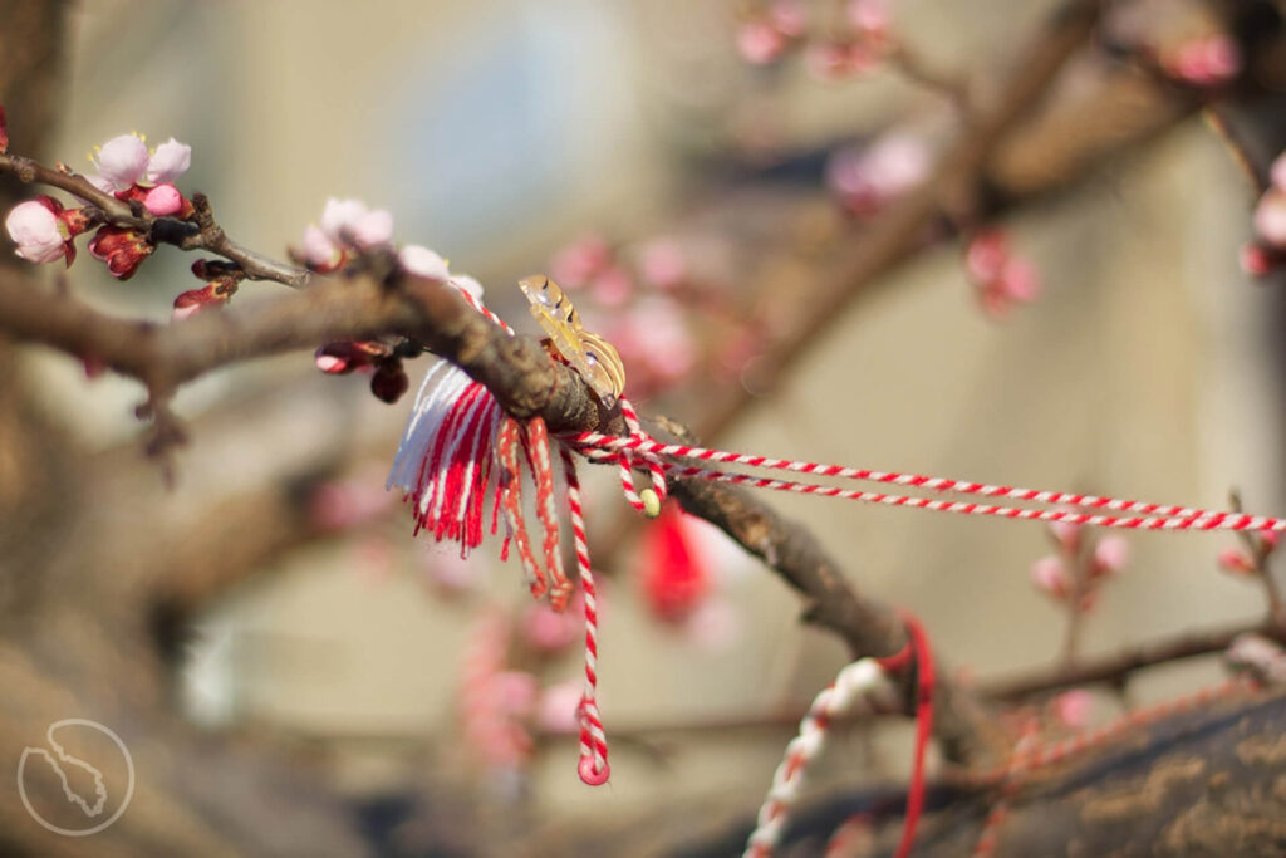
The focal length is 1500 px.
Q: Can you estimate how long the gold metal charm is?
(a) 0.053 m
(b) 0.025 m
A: (b) 0.025 m
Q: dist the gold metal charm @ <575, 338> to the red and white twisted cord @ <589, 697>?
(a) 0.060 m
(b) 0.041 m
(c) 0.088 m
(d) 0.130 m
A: (a) 0.060 m
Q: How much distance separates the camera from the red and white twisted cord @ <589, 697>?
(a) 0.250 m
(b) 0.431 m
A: (a) 0.250 m
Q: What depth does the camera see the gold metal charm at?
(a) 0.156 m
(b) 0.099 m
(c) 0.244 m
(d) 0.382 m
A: (c) 0.244 m
